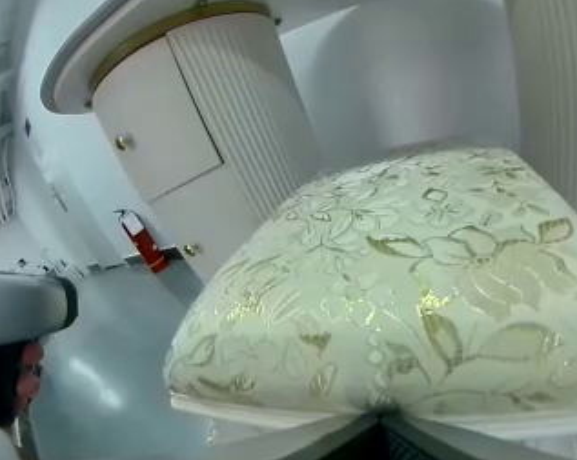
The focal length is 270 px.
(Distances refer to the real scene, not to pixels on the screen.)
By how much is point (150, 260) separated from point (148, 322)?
581 millimetres

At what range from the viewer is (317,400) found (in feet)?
0.36

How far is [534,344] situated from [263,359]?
0.12 metres

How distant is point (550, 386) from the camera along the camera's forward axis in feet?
0.21

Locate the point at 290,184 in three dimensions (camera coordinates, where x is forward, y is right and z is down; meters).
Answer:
(0.542, 0.002, -0.087)

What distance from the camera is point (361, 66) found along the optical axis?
72.6 centimetres

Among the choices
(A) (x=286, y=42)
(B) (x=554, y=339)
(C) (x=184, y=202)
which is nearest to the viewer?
(B) (x=554, y=339)

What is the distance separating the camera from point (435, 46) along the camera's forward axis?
1.922 feet

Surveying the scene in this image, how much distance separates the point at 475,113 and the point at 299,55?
1.785 ft

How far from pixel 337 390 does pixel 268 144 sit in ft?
1.54

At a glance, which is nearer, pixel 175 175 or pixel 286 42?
pixel 175 175

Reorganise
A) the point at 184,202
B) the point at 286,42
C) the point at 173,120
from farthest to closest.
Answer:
the point at 286,42
the point at 184,202
the point at 173,120

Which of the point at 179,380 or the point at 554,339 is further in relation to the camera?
the point at 179,380

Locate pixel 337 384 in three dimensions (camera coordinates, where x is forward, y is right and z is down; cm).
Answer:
(10.6, 1.8, 6.6)

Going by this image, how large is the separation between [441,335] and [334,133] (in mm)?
870

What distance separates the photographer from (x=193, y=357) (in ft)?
0.49

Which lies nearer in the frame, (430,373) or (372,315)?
(430,373)

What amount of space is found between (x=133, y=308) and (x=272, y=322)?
2005 mm

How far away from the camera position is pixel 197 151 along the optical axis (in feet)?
1.66

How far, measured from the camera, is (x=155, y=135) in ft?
1.64

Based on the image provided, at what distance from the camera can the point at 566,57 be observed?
197mm

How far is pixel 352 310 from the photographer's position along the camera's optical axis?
0.12 metres

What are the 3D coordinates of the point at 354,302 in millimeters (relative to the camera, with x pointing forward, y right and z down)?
(121, 29, 33)
